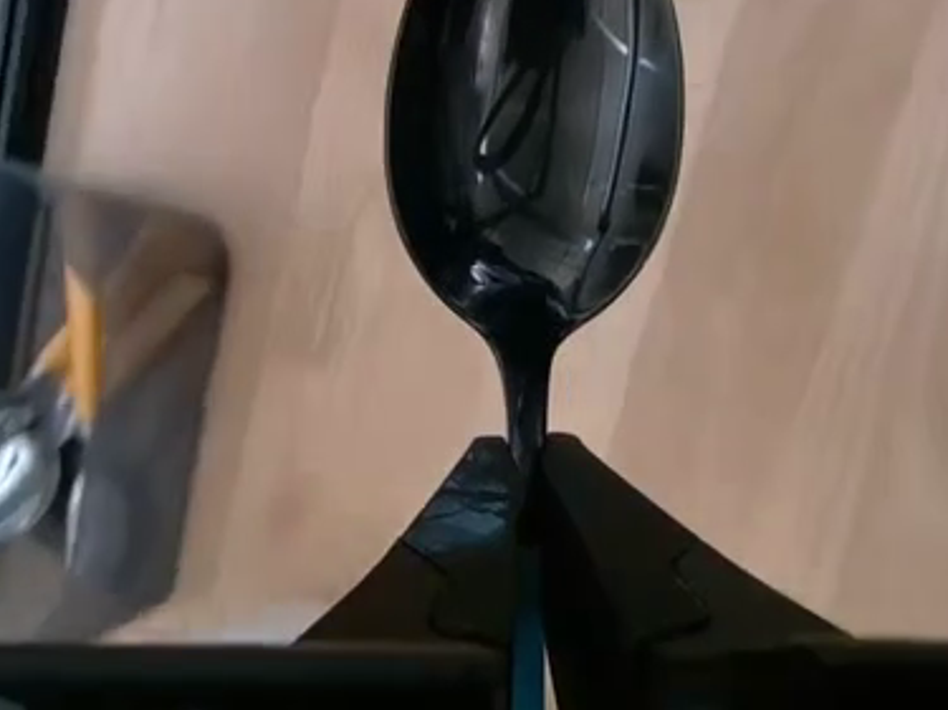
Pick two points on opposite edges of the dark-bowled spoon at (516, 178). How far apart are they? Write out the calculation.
Real size ≈ 3.8 cm
Endpoints: (390, 178), (673, 178)
Size in pixels = 673 - 390 = 283 px
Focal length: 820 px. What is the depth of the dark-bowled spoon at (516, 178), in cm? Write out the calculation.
Depth = focal length · real size / size in pixels = 820 · 3.8 / 283 = 11.0 cm
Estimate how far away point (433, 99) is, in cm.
11.0
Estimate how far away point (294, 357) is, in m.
0.312
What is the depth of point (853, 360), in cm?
21.1
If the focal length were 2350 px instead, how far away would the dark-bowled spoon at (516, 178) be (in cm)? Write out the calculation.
Depth = focal length · real size / size in pixels = 2350 · 3.8 / 283 = 31.6 cm
